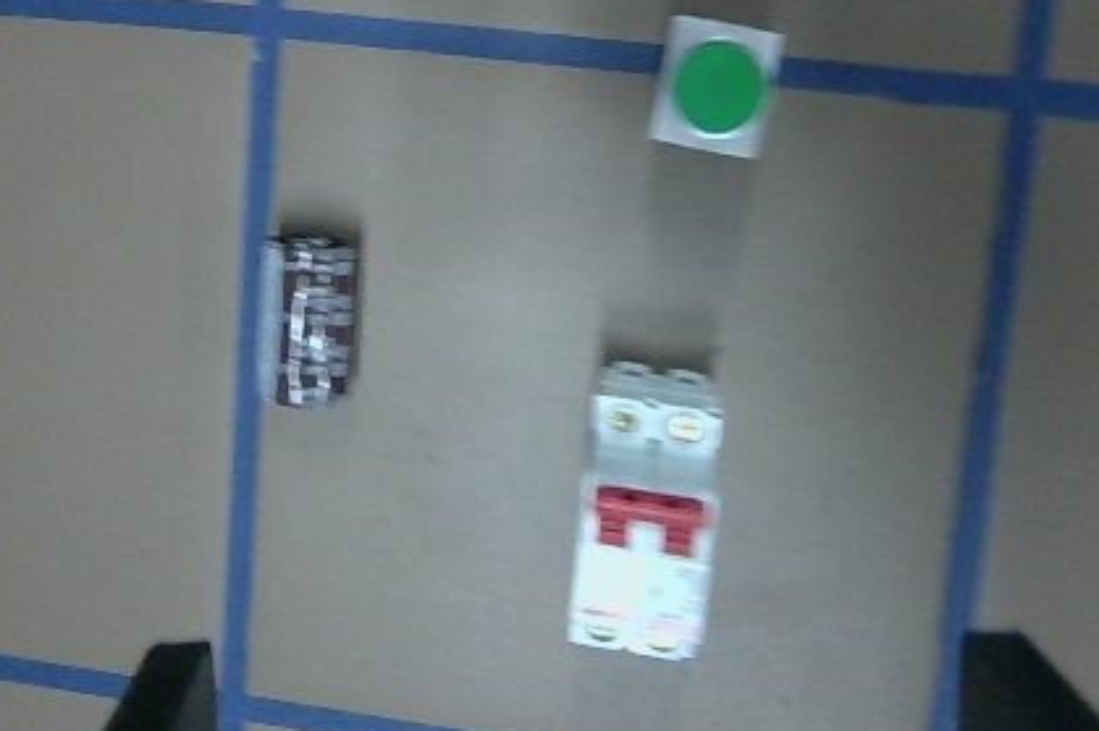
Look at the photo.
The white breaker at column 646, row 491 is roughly 3.9 centimetres across.
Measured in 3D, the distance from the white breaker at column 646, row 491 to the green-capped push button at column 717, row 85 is 11.9 centimetres.
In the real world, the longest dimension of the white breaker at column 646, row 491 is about 8.3 centimetres.
